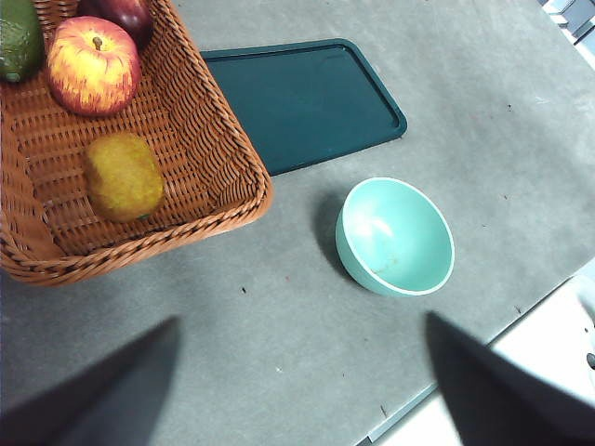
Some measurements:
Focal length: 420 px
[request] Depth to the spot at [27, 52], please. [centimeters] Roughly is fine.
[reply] 33 cm.
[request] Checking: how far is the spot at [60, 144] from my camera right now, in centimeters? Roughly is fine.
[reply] 35 cm.
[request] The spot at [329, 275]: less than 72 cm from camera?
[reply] Yep.
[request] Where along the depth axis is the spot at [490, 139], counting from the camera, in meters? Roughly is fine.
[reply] 0.62 m.
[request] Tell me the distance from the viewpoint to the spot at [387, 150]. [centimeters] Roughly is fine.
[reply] 52 cm.
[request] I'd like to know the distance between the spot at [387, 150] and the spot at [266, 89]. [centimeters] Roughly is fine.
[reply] 16 cm.
